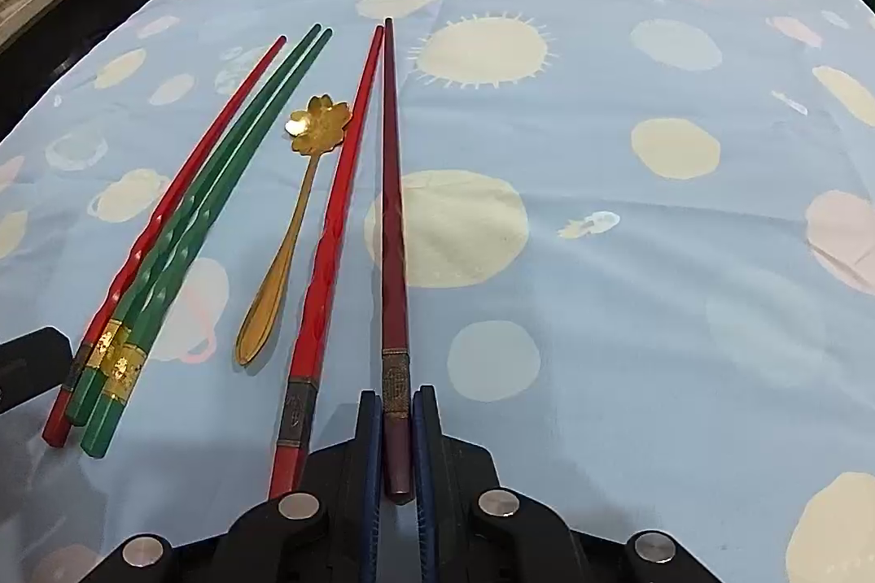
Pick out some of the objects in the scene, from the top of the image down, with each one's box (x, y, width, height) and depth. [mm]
red chopstick: [381, 18, 32, 486], 132 mm
red chopstick: [268, 25, 115, 474], 125 mm
green chopstick: [81, 28, 251, 430], 149 mm
red chopstick: [42, 37, 245, 411], 138 mm
gold flower spoon: [234, 95, 116, 271], 195 mm

